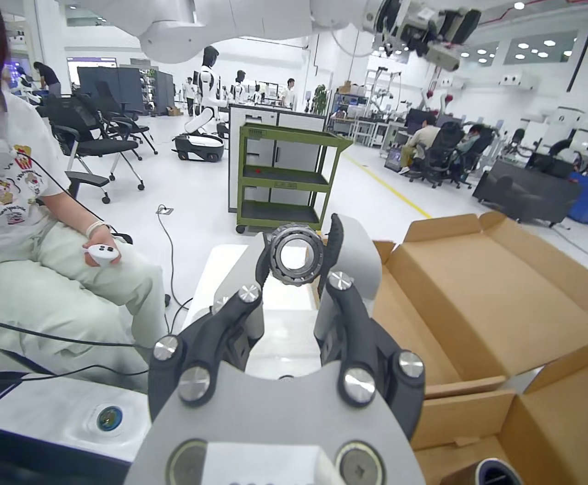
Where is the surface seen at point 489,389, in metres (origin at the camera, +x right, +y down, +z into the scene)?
(0.251, 0.197, 0.242)

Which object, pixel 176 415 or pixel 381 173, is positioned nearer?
pixel 176 415

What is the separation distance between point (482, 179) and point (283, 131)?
278.3 centimetres

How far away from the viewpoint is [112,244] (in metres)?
0.593

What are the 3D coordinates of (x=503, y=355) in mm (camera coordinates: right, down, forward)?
(296, 169, 268)

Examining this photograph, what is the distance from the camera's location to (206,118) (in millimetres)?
3072

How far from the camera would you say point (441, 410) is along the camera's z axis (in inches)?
8.85

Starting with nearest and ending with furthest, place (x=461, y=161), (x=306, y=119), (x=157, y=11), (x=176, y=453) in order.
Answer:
(x=176, y=453), (x=157, y=11), (x=306, y=119), (x=461, y=161)

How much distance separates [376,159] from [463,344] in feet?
14.545

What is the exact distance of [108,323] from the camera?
49.0 centimetres

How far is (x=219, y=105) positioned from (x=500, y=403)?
3.669 meters

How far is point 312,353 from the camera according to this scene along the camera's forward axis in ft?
1.078

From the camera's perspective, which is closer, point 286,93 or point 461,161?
point 461,161

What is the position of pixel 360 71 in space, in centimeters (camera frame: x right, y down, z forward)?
(174.9, -375.0, 500.0)

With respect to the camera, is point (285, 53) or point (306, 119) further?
point (285, 53)

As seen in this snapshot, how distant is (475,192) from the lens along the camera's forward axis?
2682 millimetres

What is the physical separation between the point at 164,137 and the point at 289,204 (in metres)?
3.557

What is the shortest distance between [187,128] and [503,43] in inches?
248.21

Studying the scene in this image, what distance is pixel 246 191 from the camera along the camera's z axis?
183.4cm

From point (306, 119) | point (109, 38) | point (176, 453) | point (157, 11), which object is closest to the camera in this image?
point (176, 453)

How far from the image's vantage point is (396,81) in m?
4.932

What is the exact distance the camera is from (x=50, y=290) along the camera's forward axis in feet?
1.562

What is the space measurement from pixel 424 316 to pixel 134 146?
7.920ft
